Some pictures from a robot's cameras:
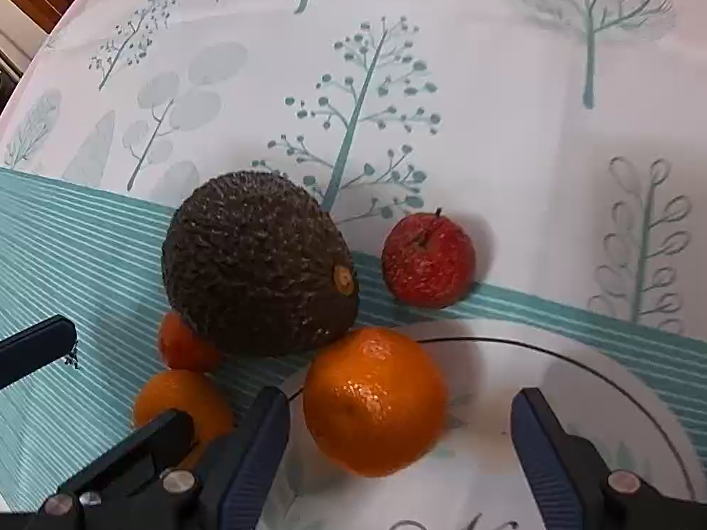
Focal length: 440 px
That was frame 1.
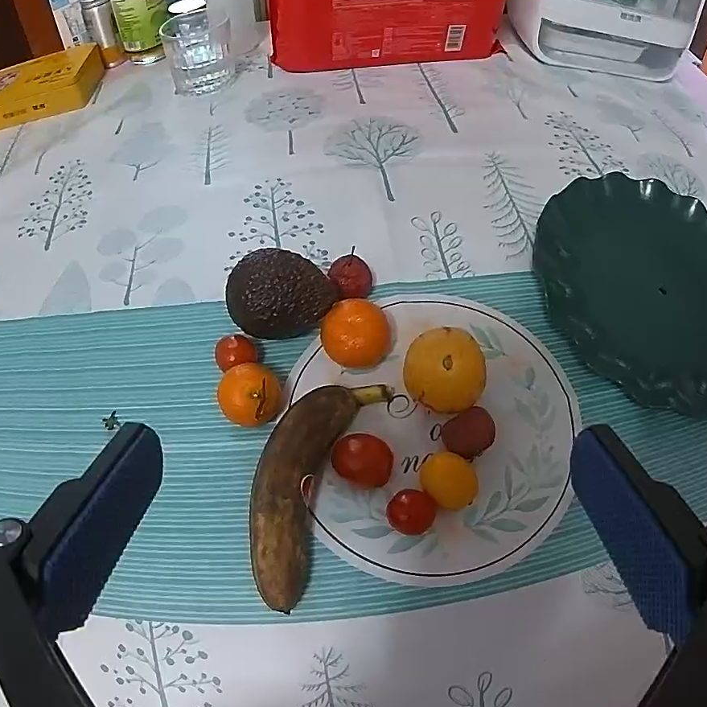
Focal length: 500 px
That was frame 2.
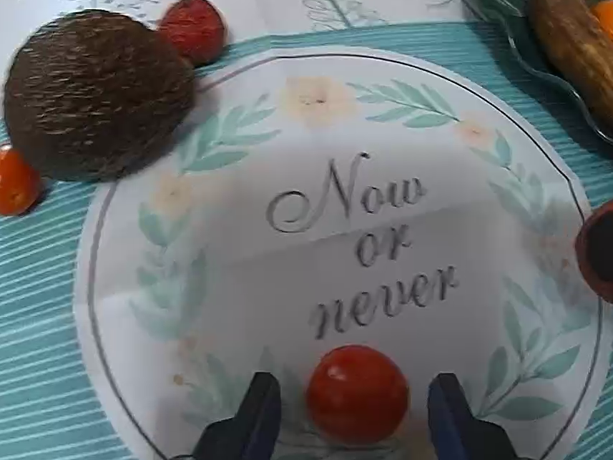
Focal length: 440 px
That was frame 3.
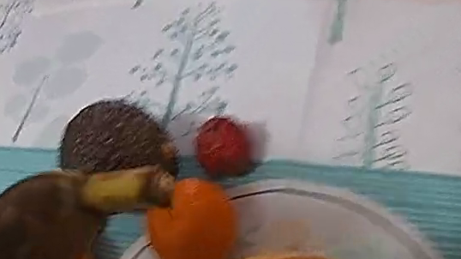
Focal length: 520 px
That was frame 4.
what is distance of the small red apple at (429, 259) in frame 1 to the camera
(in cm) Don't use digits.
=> Fourteen centimetres
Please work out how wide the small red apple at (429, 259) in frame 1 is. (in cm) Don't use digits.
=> Three centimetres
